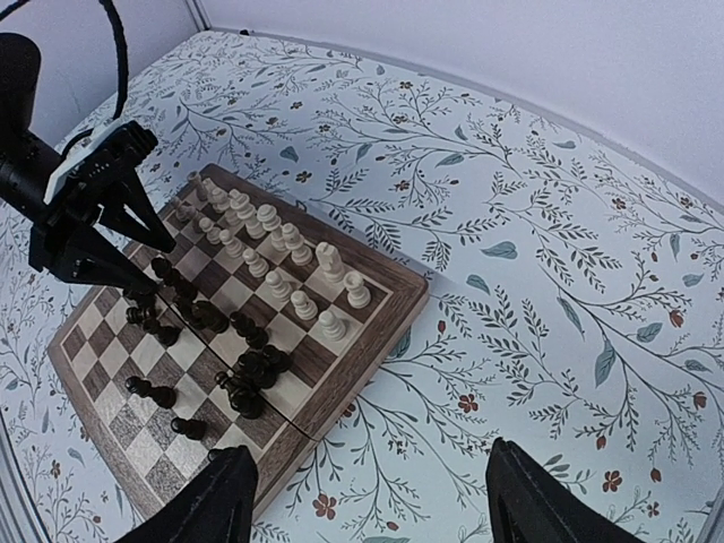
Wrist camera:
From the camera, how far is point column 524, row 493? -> Around 0.066 metres.
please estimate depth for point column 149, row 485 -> Around 0.233 metres.
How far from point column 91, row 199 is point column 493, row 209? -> Around 0.337 metres.
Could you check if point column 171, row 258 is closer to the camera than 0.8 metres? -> Yes.
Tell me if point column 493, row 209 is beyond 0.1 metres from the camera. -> Yes.
